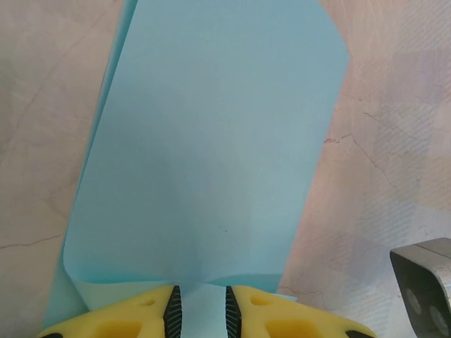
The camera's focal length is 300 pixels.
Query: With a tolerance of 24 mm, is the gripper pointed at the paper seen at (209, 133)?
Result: Nope
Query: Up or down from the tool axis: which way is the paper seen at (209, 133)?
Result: Up
